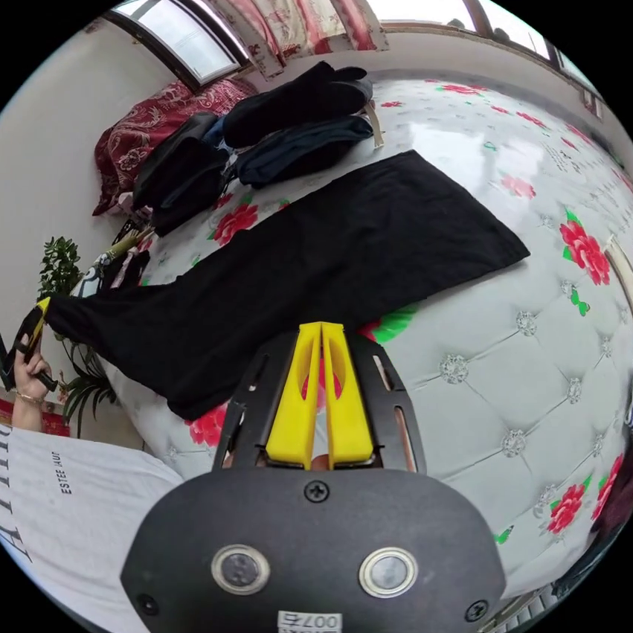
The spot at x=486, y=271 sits 0.215 metres from the camera.
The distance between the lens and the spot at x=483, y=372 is 0.179 metres.
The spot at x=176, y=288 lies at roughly 0.398 metres from the camera.
